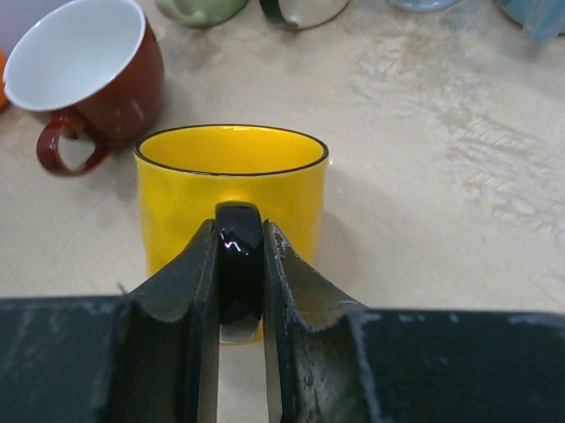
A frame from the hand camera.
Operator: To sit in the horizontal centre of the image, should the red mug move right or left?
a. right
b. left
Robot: a
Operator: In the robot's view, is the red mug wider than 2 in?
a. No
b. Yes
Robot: b
